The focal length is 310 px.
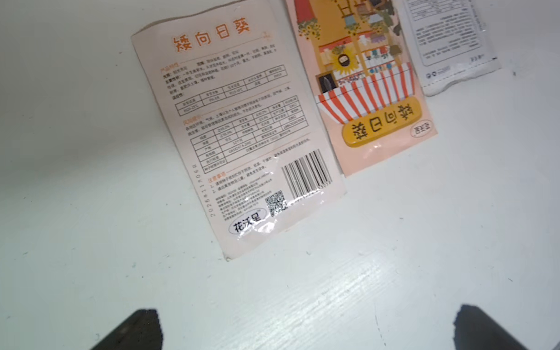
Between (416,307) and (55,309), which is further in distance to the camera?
(416,307)

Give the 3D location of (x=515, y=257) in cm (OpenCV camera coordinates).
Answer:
(25.3, 8.3, 31.7)

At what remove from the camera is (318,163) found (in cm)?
26.4

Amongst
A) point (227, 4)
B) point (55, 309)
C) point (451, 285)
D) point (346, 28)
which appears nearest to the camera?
point (55, 309)

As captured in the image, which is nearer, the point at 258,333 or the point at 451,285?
the point at 258,333

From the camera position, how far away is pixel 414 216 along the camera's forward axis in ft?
0.940

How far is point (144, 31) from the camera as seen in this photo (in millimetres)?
232

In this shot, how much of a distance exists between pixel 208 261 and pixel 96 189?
0.294 ft

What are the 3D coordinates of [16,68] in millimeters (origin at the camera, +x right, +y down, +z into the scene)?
(-171, -66, 214)

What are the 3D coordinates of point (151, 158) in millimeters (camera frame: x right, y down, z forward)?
(-92, -12, 234)

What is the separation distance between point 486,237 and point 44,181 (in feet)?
1.250

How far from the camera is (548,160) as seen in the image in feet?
1.091

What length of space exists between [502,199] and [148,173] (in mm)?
343

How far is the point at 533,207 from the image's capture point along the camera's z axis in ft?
1.065

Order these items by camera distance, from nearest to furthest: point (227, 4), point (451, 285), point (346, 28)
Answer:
point (227, 4)
point (346, 28)
point (451, 285)

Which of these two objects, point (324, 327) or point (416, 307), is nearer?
point (324, 327)

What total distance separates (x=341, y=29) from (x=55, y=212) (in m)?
0.254

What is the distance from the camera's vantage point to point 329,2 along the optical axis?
26.7 cm

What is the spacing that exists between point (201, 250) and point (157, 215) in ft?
0.130

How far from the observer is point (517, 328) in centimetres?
31.5

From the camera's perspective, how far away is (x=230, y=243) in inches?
9.66

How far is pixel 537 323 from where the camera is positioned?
12.71 inches
